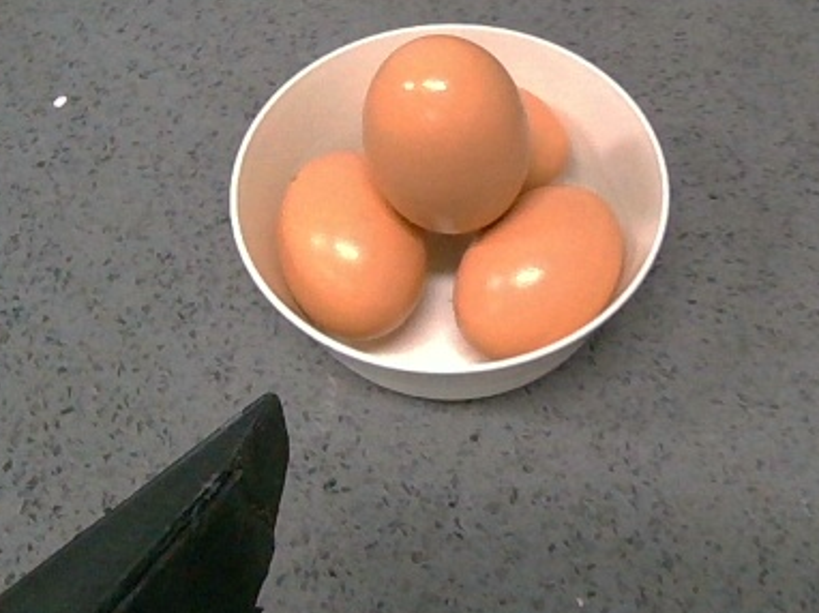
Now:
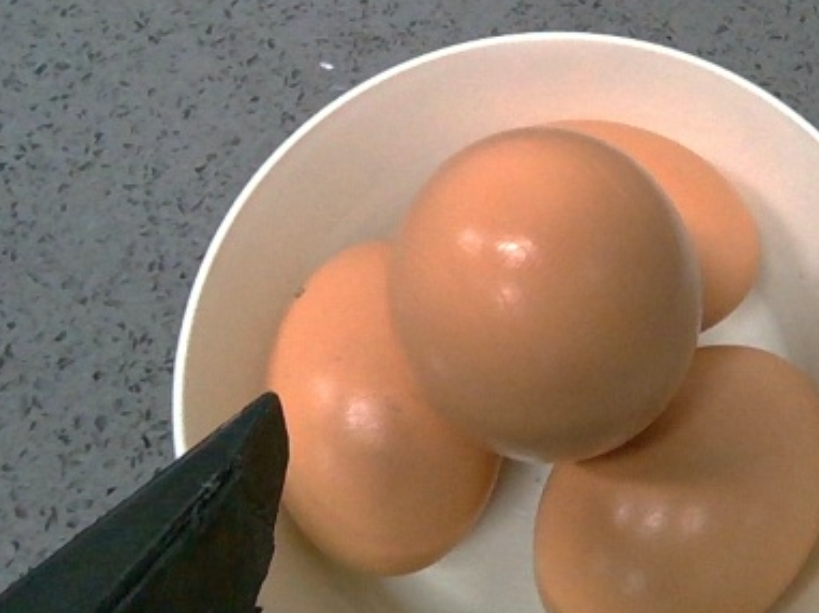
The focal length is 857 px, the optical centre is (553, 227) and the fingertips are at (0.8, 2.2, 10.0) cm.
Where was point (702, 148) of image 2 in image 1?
[529, 89]
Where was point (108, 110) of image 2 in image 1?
[116, 122]
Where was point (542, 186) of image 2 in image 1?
[446, 59]
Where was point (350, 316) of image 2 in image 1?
[330, 180]
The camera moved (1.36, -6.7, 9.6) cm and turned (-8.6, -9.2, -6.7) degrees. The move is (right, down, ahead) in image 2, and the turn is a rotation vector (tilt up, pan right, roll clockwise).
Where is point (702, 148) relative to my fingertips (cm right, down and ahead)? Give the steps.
In image 1: (529, 89)
Lens distortion: small
Without the rotation = (529, 89) rotated by (8.6, 9.2, 6.7) degrees = (694, -43)
Disparity in y = -43 - 148 = -191 px
Pixels from centre = -43 - 227 = -270 px
Depth = (focal length · move down - pixels from centre · move ahead) / disparity = (857 · (-6.7) - (-270) · 9.6) / (-191) = (-5741.9 - (-2592)) / (-191) = -3149.9 / (-191) = 16.5 cm
Right of the camera = (x - centre x) · depth / focal length = (702 - 553) · 16.5 / 857 = 2.9 cm
Down from the camera = (y - centre y) · depth / focal length = (148 - 227) · 16.5 / 857 = -1.5 cm
From the fingertips = (right, down, depth) - fingertips = (2.9, -1.5, 16.5) - (0.8, 2.2, 10.0) = (2.1, -3.7, 6.5) cm
Between the fingers? no
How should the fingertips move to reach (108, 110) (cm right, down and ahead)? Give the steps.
In image 1: (116, 122)
Lens distortion: small
Without the rotation = (116, 122) rotated by (8.6, 9.2, 6.7) degrees = (288, -42)
Disparity in x = 288 - 108 = 180 px
Pixels from centre = 288 - 553 = -265 px
Depth = (focal length · move right - pixels from centre · move ahead) / disparity = (857 · 1.36 - (-265) · 9.6) / 180 = (1165.52 - (-2544)) / 180 = 3709.52 / 180 = 20.6 cm
Right of the camera = (x - centre x) · depth / focal length = (108 - 553) · 20.6 / 857 = -10.7 cm
Down from the camera = (y - centre y) · depth / focal length = (110 - 227) · 20.6 / 857 = -2.8 cm
From the fingertips = (right, down, depth) - fingertips = (-10.7, -2.8, 20.6) - (0.8, 2.2, 10.0) = (-11.5, -5.0, 10.6) cm
Between the fingers? no
